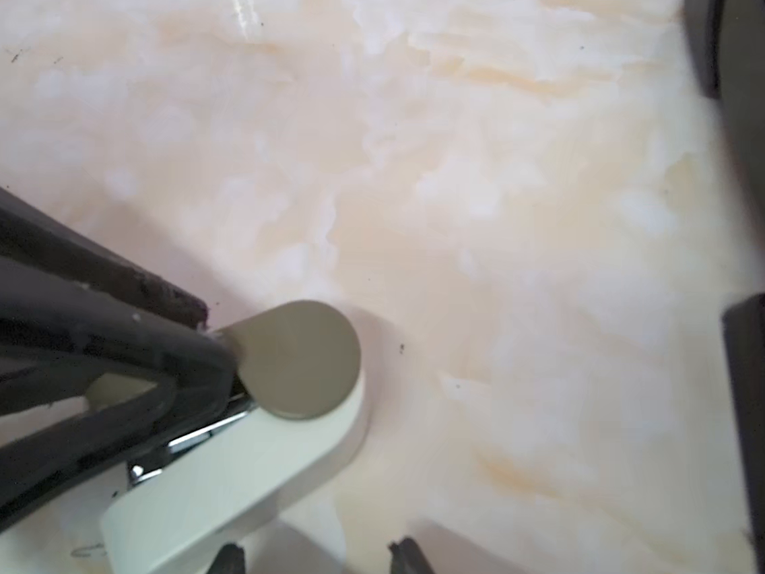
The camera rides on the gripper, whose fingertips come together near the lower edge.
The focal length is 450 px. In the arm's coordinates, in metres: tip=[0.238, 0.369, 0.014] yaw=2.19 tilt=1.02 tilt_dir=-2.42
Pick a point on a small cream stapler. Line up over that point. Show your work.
Small cream stapler: pixel (233, 477)
Going straight down, the gripper lands at: (317, 569)
Gap right in the picture ≈ -0.013 m
Gap up in the picture ≈ 0.014 m
Picture right, in the arm's axes = (cos(yaw), sin(yaw)) = (cos(2.19), sin(2.19)) = (-0.580, 0.814)
Picture up, in the arm's axes = (-sin(yaw), cos(yaw)) = (-0.814, -0.580)
Move = gap right × picture right + gap up × picture up = -0.013 × (-0.580, 0.814) + 0.014 × (-0.814, -0.580) = (-0.004, -0.019) m
Target = tip + move = (0.238, 0.369) + (-0.004, -0.019) = (0.234, 0.350) m
Distance to move = √((-0.004)² + (-0.019)²) = 0.019 m
Lined up to begin with (within 0.02 m)? 0.019 < 0.02, so yes
